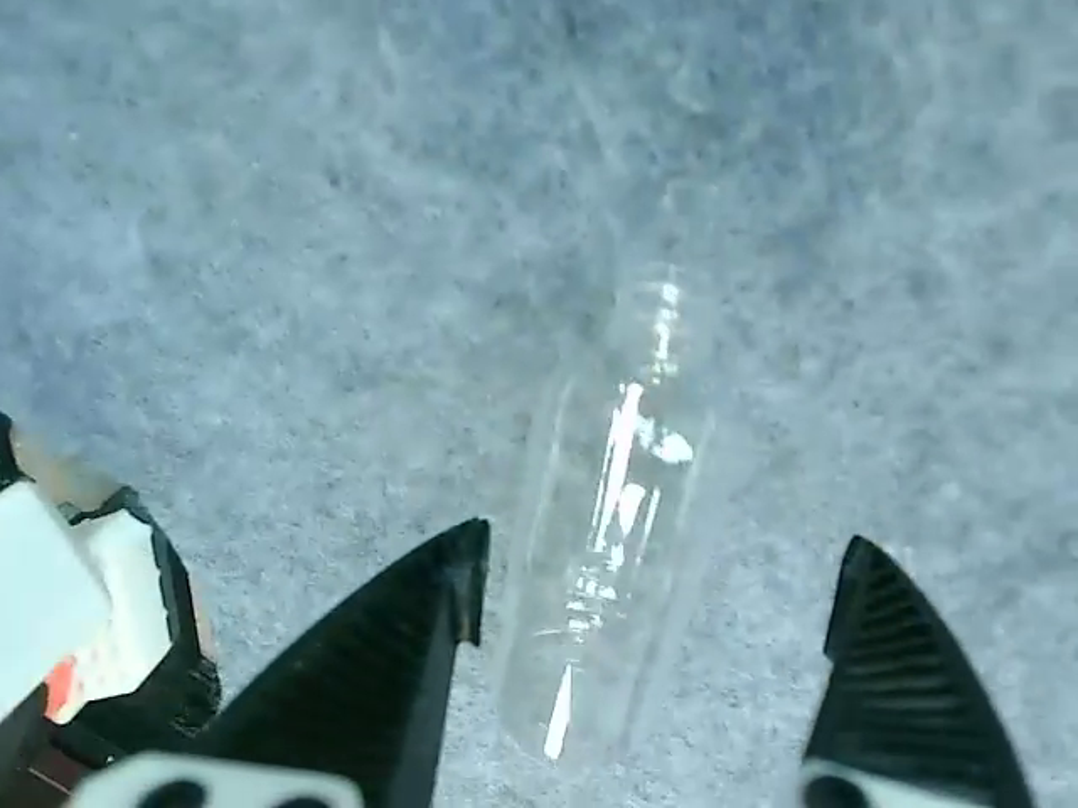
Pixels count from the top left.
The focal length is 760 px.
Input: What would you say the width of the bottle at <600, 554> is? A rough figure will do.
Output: My estimate is 4 cm.
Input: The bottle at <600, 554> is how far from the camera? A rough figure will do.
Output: 19 cm, roughly.
